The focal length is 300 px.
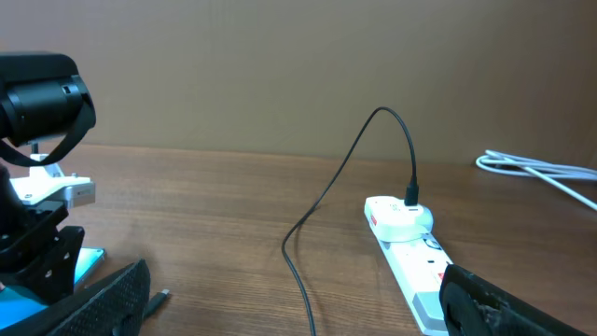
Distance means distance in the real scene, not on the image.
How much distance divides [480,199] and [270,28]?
0.472 metres

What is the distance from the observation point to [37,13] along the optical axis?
1.895 feet

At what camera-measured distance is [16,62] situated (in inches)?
8.73

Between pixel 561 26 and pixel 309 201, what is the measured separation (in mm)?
517

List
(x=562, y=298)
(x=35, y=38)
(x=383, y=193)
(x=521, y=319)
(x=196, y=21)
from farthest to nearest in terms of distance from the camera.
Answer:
(x=35, y=38) → (x=196, y=21) → (x=383, y=193) → (x=562, y=298) → (x=521, y=319)

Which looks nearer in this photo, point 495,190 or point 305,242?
point 305,242

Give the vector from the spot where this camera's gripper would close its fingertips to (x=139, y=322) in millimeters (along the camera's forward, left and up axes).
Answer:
(-5, 46, -12)

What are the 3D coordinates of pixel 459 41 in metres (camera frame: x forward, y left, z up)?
(0.532, -0.290, 0.223)

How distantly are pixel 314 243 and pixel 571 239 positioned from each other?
353 mm

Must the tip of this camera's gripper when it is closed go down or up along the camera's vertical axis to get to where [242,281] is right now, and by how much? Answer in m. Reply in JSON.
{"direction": "down", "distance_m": 0.091}

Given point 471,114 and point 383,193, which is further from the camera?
point 471,114

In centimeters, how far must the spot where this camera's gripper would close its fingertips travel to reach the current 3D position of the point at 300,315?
22.9

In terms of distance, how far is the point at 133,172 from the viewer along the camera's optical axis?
0.567 metres

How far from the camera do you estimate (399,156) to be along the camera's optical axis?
0.637m

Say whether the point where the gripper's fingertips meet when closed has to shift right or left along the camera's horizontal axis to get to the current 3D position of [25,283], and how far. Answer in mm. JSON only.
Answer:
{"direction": "left", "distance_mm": 209}

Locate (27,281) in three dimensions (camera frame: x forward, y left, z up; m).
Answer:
(0.233, 0.208, -0.089)

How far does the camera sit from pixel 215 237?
39.8cm

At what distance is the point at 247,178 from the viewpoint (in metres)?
0.551

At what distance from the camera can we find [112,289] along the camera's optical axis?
0.249 ft

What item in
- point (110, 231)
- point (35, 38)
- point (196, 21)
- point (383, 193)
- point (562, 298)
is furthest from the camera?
point (35, 38)

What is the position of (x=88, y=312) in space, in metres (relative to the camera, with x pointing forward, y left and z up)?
(0.067, 0.047, -0.033)

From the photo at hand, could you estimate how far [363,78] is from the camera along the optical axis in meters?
0.575

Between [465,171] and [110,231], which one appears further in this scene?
[465,171]

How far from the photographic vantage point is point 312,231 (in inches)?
16.34

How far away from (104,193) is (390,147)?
535 mm

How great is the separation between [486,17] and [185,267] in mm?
609

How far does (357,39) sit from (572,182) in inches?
18.88
